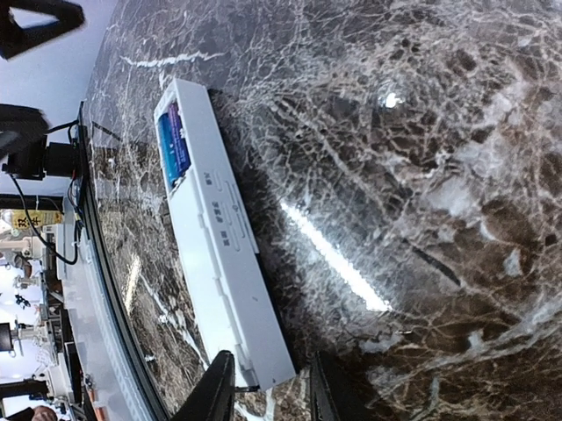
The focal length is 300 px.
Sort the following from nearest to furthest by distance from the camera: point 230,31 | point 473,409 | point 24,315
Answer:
point 473,409 < point 230,31 < point 24,315

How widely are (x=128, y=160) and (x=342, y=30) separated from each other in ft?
0.75

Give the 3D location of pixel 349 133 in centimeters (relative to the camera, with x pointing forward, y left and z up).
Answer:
(9.5, -2.5, 2.5)

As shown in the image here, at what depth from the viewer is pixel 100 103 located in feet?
1.29

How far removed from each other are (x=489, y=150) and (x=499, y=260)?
0.03 metres

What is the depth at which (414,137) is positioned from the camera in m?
0.08

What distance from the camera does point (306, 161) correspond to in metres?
0.11

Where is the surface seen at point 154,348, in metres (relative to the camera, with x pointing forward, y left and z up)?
(0.208, 0.093, -0.108)

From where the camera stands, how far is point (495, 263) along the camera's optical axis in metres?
0.06

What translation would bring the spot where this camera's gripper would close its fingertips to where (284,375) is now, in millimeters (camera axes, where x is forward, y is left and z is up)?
(4, -4, -8)

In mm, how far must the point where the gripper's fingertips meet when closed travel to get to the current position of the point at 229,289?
30

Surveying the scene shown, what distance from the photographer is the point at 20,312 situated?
2238 mm

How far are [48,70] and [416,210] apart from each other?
748 mm

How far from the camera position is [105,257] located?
1.026 ft

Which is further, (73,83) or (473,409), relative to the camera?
(73,83)

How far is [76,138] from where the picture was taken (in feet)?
1.66

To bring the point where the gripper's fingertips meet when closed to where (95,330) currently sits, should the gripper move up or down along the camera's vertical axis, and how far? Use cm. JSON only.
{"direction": "down", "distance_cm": 12.6}

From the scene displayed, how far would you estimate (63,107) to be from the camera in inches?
22.22

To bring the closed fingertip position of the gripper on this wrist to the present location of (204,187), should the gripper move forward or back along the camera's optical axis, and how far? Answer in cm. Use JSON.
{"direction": "forward", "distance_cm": 2.4}

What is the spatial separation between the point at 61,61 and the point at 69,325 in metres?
0.68

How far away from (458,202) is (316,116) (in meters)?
0.06

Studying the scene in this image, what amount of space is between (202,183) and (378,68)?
0.257ft

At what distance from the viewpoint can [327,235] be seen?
0.10 meters

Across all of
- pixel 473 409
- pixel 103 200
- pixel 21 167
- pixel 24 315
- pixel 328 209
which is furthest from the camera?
pixel 24 315

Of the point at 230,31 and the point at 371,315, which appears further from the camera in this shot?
the point at 230,31

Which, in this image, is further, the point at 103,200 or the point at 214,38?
the point at 103,200

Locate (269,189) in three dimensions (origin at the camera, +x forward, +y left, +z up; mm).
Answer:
(121, 1, 9)
